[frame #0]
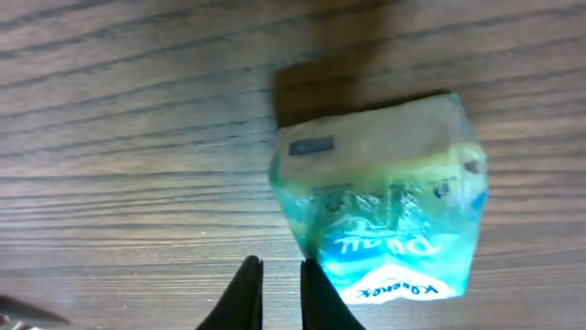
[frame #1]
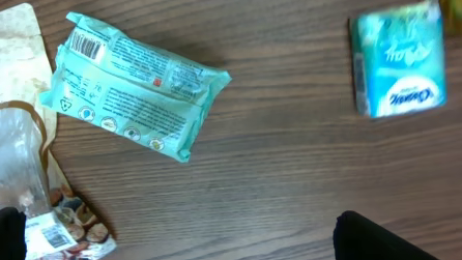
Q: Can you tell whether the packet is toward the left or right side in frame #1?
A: left
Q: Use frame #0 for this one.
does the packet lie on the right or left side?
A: right
